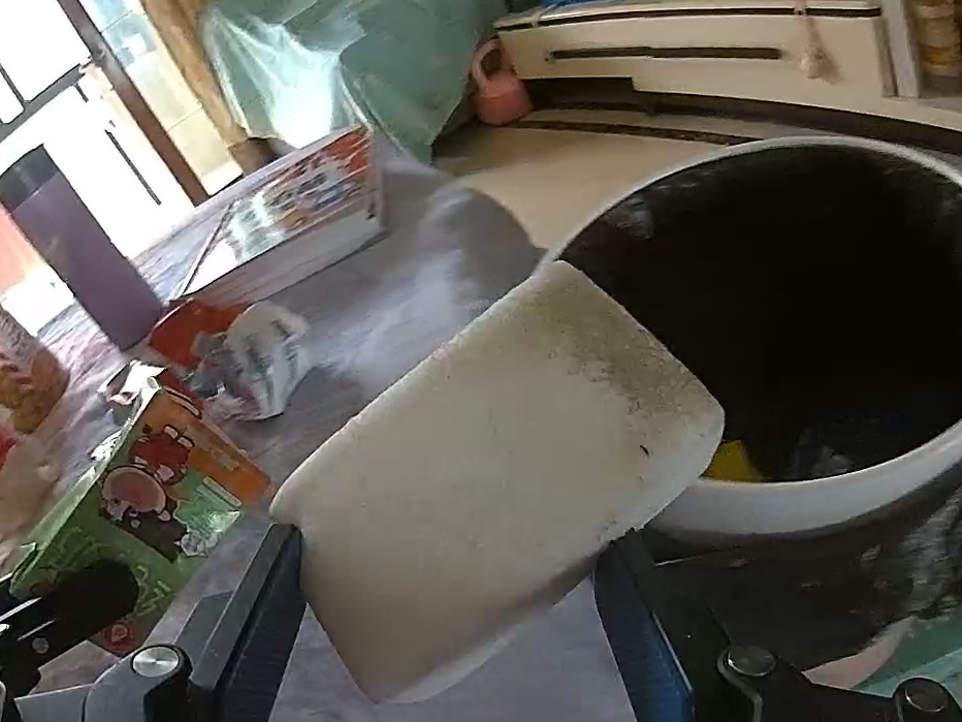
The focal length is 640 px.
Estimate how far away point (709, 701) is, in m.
0.068
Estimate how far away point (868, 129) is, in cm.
94.8
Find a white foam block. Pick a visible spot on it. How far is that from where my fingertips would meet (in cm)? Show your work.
Where the fingertips would meet: pixel (451, 548), depth ≈ 12.9 cm
White foam block: pixel (471, 496), depth ≈ 11.1 cm
Ahead = object depth - fingertip depth = 11.1 - 12.9 = -1.8 cm
Right of the fingertips ≈ 0.3 cm
Down from the fingertips ≈ -1.5 cm
Straight-line distance = sqrt(ahead^2 + right^2 + down^2) = sqrt((-1.8)^2 + 0.3^2 + (-1.5)^2) = 2.4 cm
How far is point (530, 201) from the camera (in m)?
1.363
